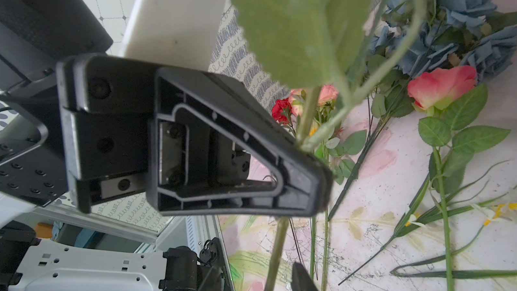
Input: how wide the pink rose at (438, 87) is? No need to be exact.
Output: 0.05 m
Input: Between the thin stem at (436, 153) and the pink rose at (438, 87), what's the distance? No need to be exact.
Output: 0.09 m
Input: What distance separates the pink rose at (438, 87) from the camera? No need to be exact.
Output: 0.30 m
